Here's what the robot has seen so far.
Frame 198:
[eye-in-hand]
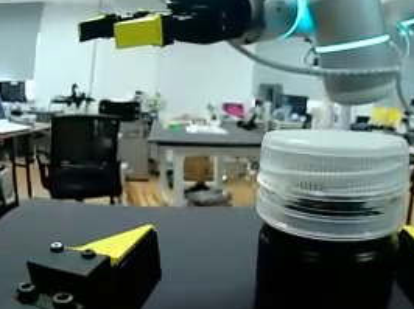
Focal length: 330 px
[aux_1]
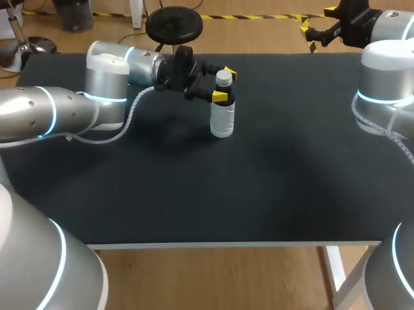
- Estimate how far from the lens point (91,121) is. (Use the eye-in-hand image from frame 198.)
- Point (91,121) sits 1.91 metres from the camera.
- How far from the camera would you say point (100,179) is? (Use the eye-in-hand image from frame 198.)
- The estimated depth of point (100,179) from the camera is 1.95 metres.
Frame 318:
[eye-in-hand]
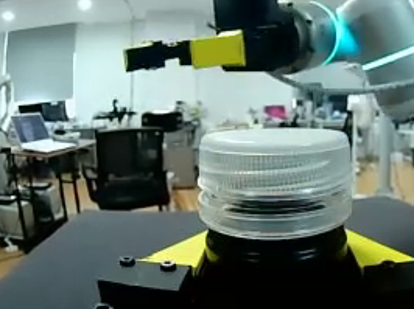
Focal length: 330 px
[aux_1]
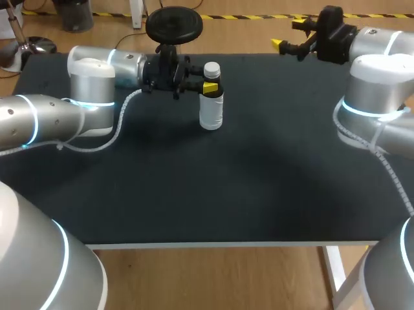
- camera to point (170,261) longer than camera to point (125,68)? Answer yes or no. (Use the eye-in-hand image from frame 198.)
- No
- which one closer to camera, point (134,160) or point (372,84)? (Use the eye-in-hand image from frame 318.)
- Looking at point (134,160) and point (372,84), the camera sits closer to point (372,84).
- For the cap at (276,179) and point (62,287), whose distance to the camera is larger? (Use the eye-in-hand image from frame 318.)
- Of the pair the cap at (276,179) and point (62,287), the one farther out is point (62,287).
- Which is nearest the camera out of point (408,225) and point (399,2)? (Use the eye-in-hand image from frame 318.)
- The nearer to the camera, of point (408,225) and point (399,2), is point (399,2).
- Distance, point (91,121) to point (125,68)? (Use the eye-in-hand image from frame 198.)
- The estimated distance from point (125,68) to point (91,121) is 2.54 metres.
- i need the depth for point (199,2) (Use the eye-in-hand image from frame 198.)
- The distance from the camera to point (199,2) comes out to 0.31 metres.
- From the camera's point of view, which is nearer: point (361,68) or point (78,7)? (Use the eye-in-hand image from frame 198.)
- Of point (361,68) and point (78,7), the shallower in depth is point (361,68).
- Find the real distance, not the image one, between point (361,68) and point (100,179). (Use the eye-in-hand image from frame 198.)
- Taking depth into account, point (361,68) and point (100,179) are 1.82 metres apart.
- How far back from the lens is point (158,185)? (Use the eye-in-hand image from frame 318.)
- From where the picture was taken, point (158,185) is about 2.10 metres away.
